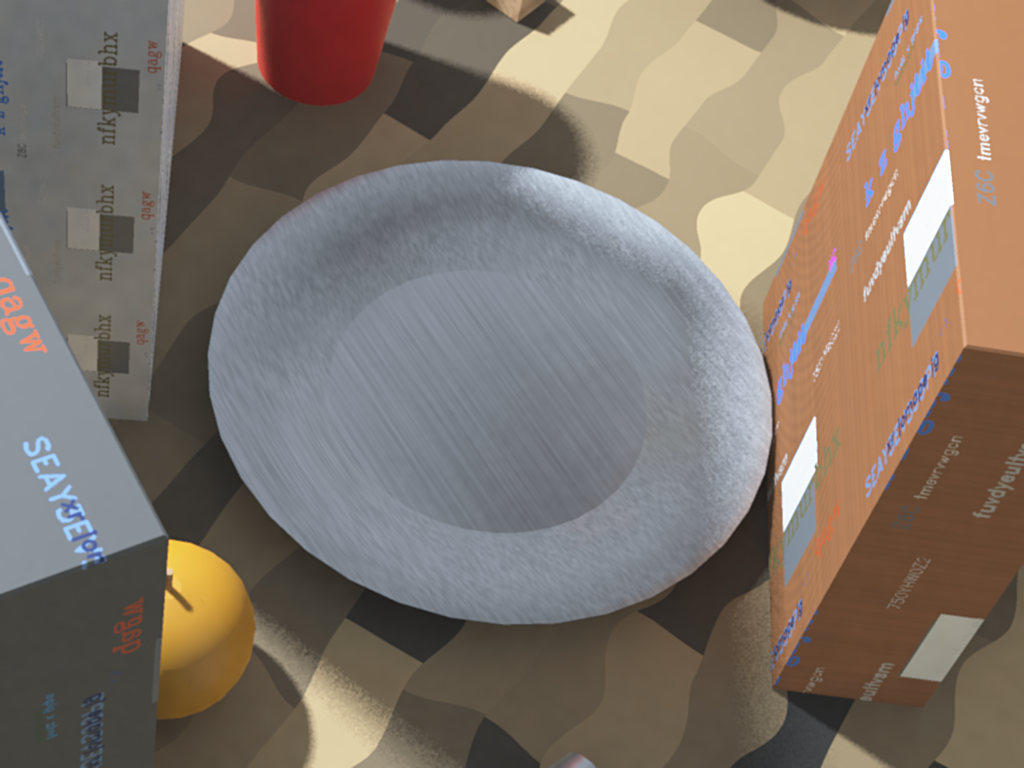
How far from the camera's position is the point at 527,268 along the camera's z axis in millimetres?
861

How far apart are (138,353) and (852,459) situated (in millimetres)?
256

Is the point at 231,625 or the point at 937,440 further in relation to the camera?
the point at 231,625

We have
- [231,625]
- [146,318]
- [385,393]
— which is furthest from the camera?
[385,393]

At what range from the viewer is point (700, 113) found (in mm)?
937

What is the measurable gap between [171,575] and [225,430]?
0.338 feet

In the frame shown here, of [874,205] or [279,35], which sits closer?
[874,205]

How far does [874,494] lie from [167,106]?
0.886 ft

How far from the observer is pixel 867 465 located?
0.686 meters

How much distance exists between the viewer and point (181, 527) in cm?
76.8

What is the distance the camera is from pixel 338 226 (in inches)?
33.28

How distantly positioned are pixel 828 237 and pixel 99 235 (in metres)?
0.266

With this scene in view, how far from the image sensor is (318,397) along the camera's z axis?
0.805 m

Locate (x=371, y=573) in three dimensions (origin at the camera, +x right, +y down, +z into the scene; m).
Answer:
(-0.050, 0.067, 0.750)

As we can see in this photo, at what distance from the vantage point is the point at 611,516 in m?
0.795

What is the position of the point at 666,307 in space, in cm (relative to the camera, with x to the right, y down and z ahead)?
(6.2, -3.1, 85.2)

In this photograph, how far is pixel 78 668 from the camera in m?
0.460
